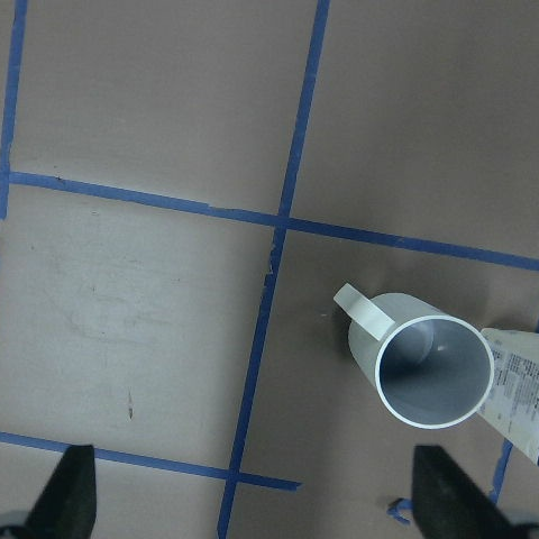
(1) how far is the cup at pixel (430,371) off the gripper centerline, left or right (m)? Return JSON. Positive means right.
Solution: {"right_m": 0.171}
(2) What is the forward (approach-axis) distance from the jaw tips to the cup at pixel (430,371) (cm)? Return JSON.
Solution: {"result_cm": 27.5}
